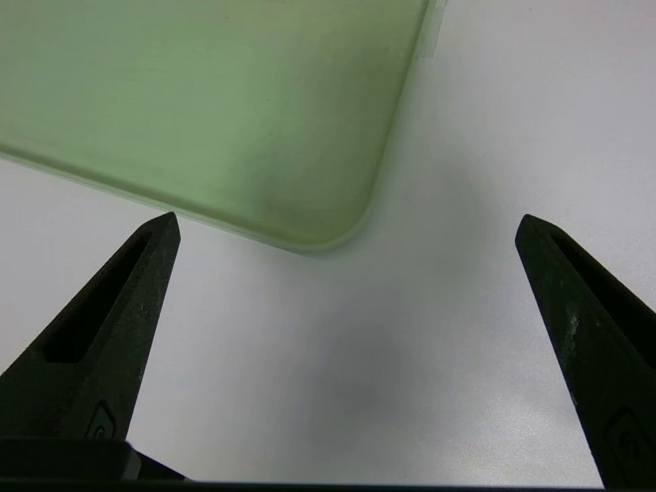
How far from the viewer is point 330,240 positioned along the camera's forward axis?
0.23 meters

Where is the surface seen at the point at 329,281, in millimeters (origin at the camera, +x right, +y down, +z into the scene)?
(0, 18, 230)

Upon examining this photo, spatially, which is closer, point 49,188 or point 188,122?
point 188,122

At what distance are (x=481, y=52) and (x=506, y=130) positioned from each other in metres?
0.04

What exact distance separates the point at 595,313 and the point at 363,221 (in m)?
0.15

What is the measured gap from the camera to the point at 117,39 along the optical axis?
0.27 metres

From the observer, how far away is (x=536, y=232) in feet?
0.35

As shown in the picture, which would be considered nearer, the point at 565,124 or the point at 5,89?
the point at 565,124

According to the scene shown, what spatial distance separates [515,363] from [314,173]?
13.4 centimetres

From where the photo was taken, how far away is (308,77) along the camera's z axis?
0.23 m

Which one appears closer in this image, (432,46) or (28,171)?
(432,46)

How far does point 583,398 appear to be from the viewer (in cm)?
8.6

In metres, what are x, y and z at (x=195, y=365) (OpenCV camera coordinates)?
(-0.075, 0.068, 0.247)

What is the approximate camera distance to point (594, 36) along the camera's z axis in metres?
0.20

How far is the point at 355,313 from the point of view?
0.740 ft

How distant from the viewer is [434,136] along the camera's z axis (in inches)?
8.64

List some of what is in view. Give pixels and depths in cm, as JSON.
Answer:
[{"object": "tray", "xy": [277, 171], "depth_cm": 23.7}]

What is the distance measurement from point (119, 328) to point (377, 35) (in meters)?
0.20
